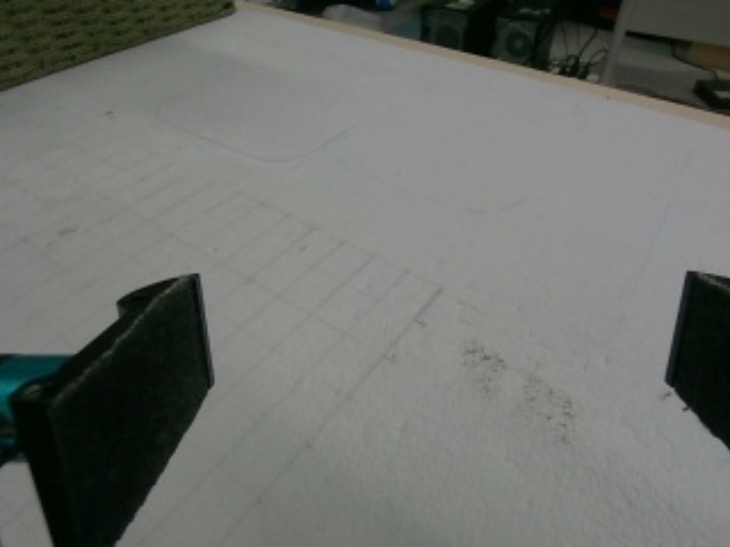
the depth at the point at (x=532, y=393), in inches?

roughly 7.5 inches

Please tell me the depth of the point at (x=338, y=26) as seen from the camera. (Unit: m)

roughly 0.516 meters

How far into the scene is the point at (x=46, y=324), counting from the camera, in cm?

roughly 22.0 centimeters

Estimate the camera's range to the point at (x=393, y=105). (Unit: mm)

roughly 376 millimeters

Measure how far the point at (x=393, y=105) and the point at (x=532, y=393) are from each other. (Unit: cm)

roughly 25.8 centimeters

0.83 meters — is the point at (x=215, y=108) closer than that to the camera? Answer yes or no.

yes

